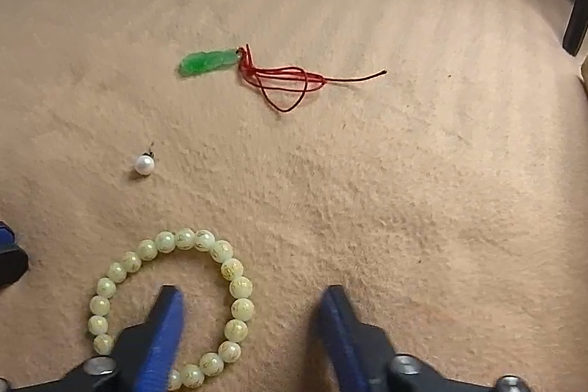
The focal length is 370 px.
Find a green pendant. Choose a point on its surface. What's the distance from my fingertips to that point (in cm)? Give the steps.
Where the fingertips would meet: at (255, 301), depth ≈ 12.9 cm
Green pendant: at (207, 61), depth ≈ 18.4 cm
Forward = object depth − fingertip depth = 18.4 − 12.9 = 5.5 cm
Right of the fingertips ≈ -2.4 cm
Down from the fingertips ≈ -10.8 cm
Distance = √(forward² + right² + down²) = √(5.5² + (-2.4)² + (-10.8)²) = 12.4 cm
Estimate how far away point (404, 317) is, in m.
0.12
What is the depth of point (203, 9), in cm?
21.3
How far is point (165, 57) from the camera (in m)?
0.19
